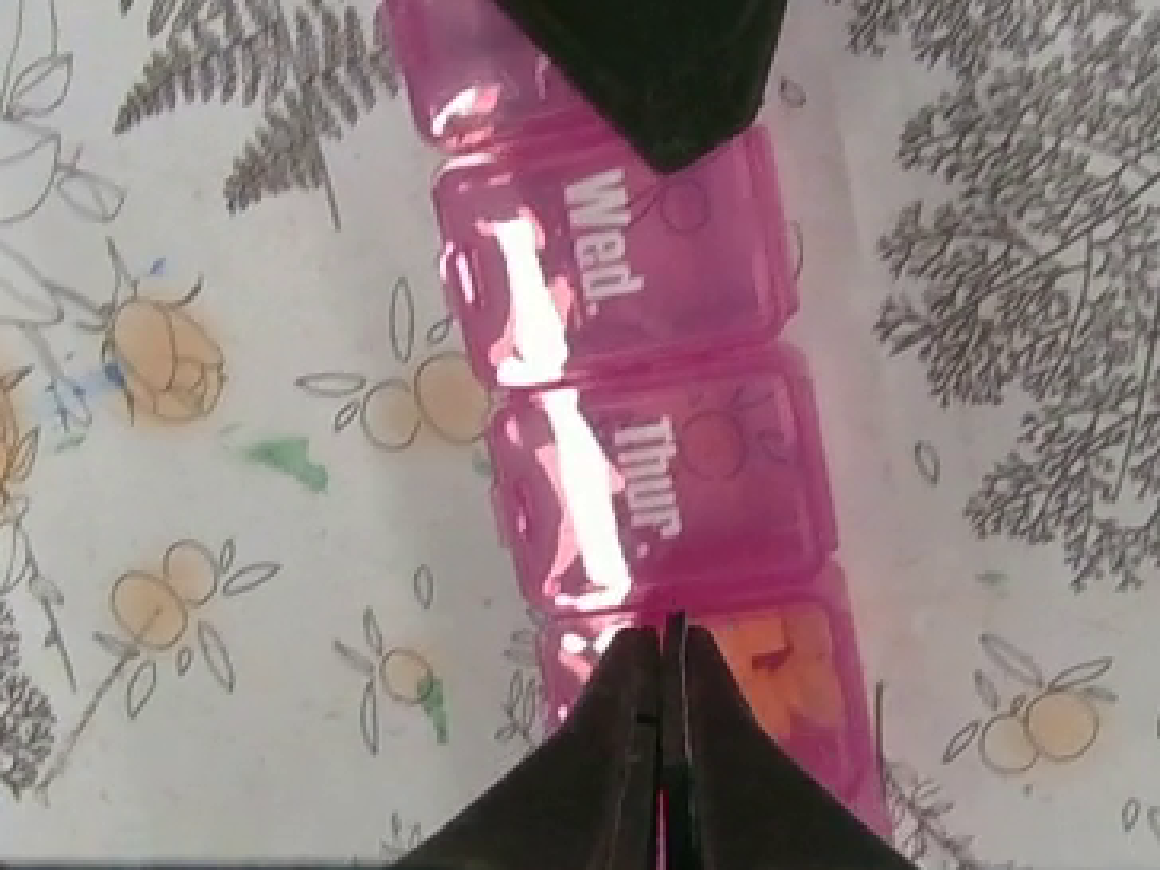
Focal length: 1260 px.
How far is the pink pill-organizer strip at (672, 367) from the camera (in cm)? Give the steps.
True size ≈ 3.4 cm
Endpoints: (496, 406), (779, 344)
Size in pixels = √((779 − 496)² + (406 − 344)²) = 290 px
Distance = focal length × true size / size in pixels = 1260 × 3.4 / 290 = 14.8 cm
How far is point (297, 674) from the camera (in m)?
0.188
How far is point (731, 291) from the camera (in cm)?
14.2
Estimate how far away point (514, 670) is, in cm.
18.2
